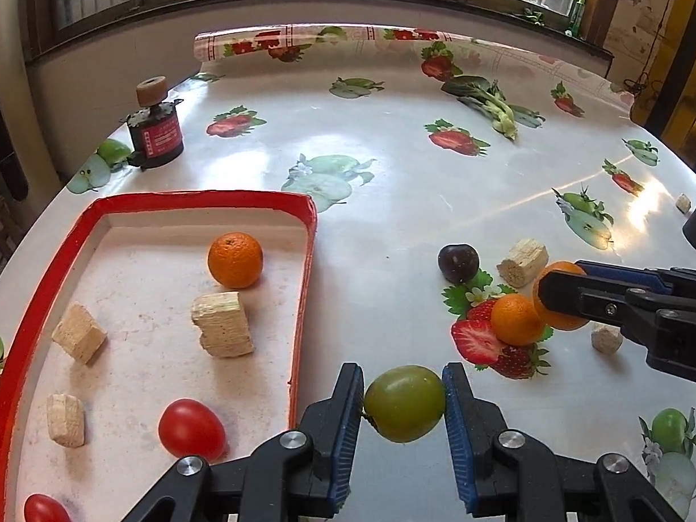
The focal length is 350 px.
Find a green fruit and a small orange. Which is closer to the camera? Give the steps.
Green fruit: pixel (404, 403), depth ≈ 10.4 cm
Small orange: pixel (237, 255), depth ≈ 19.4 cm
Depths: 10.4 < 19.4
Answer: green fruit
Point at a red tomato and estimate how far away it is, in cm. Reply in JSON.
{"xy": [189, 429], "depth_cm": 12.8}
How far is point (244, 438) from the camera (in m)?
0.155
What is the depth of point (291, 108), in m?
0.396
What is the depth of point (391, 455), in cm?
16.4
